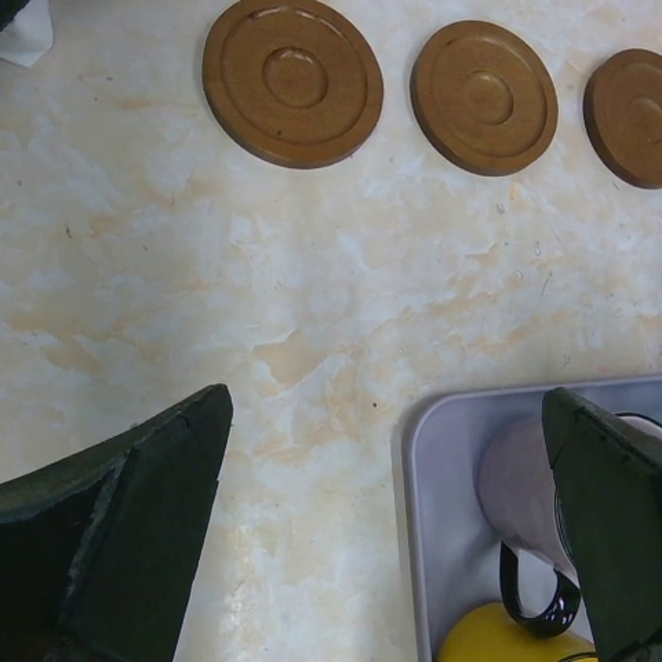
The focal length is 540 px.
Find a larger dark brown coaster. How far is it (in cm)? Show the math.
Location: (291, 76)
Endpoints: (204, 84), (381, 84)
Apparent span = 381 − 204 = 177 px
Real span ≈ 10.8 cm
Distance = focal length × real span / apparent span = 540 × 10.8 / 177 = 32.9 cm
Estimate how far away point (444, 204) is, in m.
0.356
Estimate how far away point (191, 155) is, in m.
0.308
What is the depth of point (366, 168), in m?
0.342
